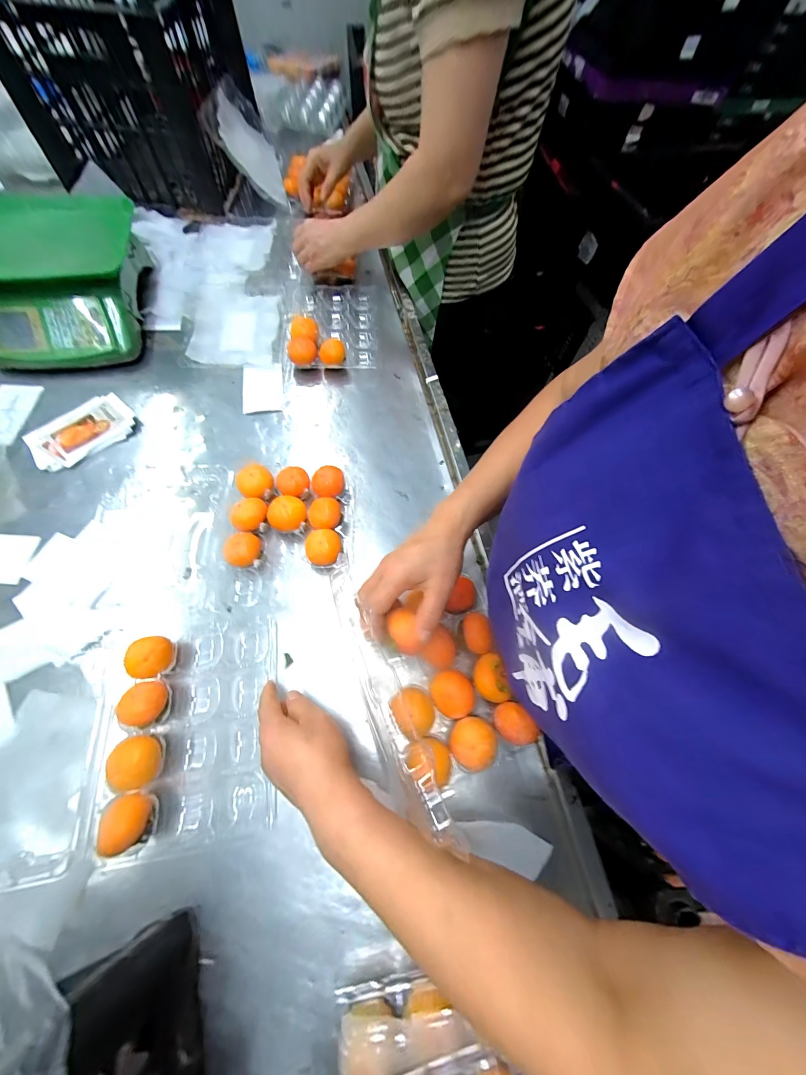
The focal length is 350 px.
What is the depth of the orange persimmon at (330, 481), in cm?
52.2
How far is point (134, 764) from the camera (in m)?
0.341
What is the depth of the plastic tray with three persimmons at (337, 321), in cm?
68.2
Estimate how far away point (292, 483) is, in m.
0.503
